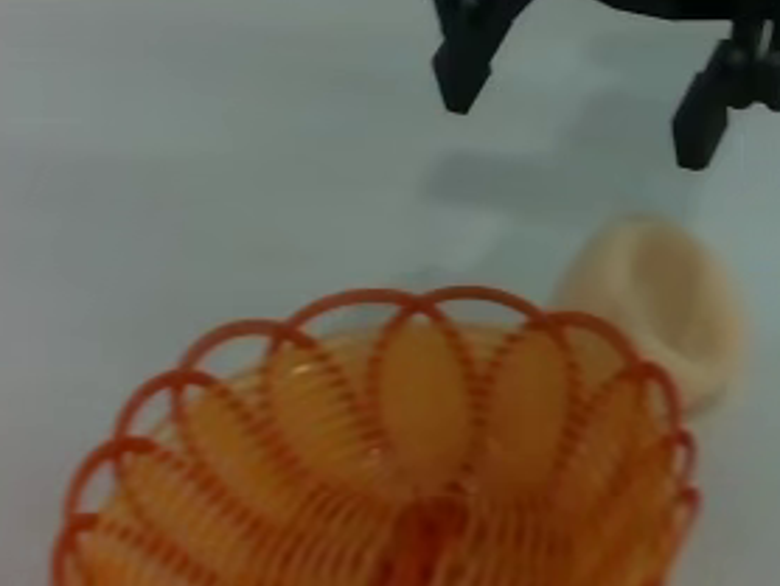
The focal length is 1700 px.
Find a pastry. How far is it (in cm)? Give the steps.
Pixel: (663, 312)
Opposite edges: (591, 241), (739, 365)
Span in pixels = √((739 - 591)² + (365 - 241)²) = 193 px
Real span ≈ 5.7 cm
Depth = focal length × real span / span in pixels = 1700 × 5.7 / 193 = 50.2 cm
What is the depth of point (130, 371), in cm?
51.0
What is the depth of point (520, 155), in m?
0.670
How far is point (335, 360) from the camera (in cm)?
44.7
